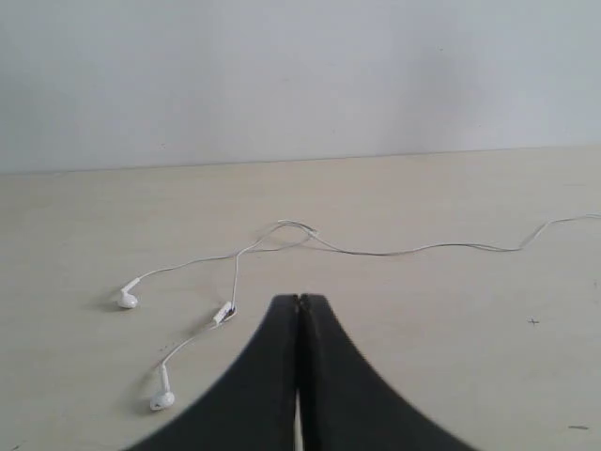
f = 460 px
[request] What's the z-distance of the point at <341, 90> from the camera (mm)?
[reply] 682mm
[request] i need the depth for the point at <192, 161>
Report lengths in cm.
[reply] 68.8cm
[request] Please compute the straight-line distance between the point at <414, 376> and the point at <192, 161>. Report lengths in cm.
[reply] 45.6cm
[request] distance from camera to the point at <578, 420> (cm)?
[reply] 33.0cm
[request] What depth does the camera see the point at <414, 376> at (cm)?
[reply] 36.1cm
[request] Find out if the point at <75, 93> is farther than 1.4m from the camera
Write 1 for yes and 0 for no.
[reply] 0
